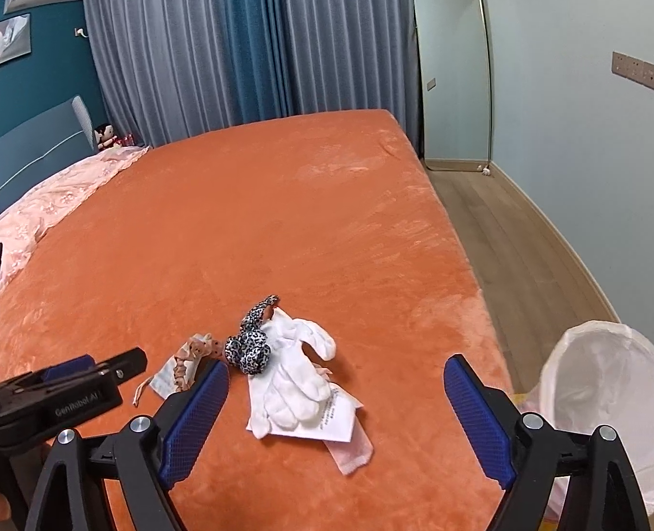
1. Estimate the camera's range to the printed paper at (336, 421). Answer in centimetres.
22 centimetres.
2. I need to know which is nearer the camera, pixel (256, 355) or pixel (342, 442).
Pixel (342, 442).
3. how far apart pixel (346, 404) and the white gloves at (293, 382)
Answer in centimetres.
5 centimetres.
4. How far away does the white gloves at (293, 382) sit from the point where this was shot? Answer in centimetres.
25 centimetres.
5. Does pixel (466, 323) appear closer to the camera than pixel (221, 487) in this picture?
No.
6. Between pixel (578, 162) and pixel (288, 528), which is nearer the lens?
Pixel (288, 528).
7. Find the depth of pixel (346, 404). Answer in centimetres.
23 centimetres.
